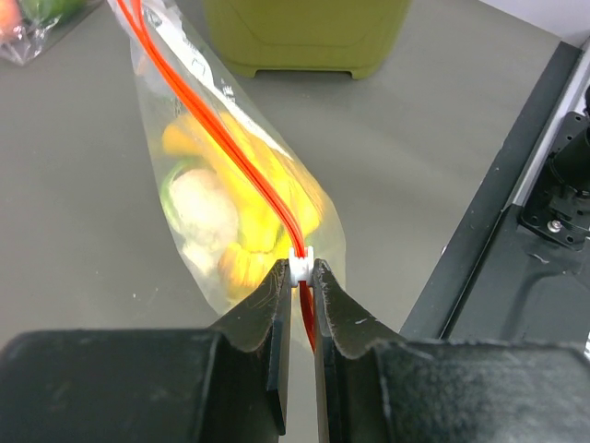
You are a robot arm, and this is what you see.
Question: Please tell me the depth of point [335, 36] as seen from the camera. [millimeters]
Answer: The depth is 401 millimeters.

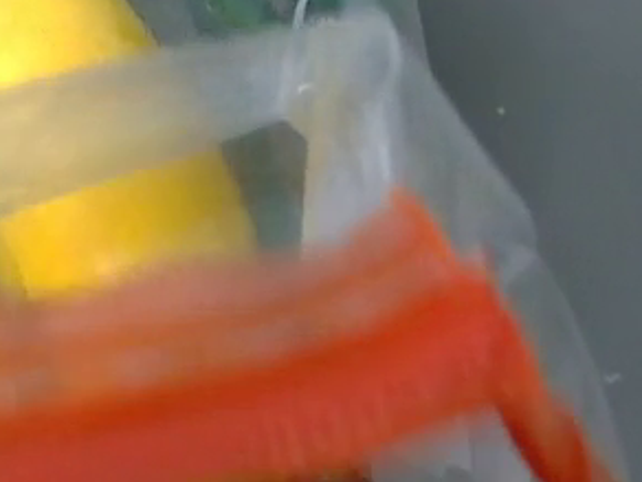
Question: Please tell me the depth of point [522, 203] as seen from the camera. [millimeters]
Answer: The depth is 207 millimeters.

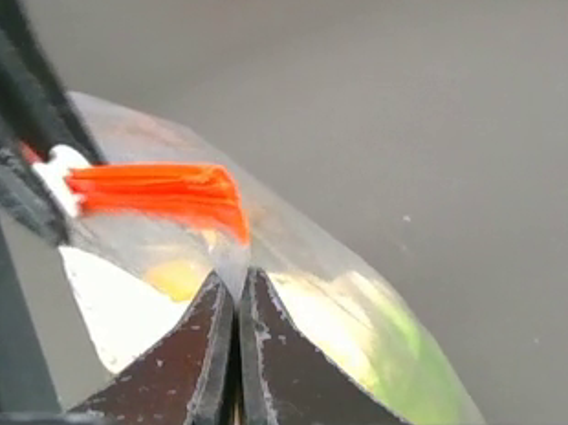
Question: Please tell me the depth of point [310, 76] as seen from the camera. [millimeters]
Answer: The depth is 508 millimeters.

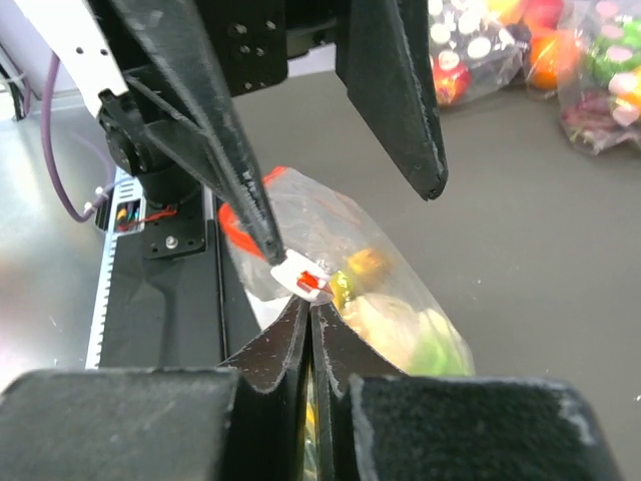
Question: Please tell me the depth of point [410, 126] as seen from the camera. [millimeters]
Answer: The depth is 121 millimeters.

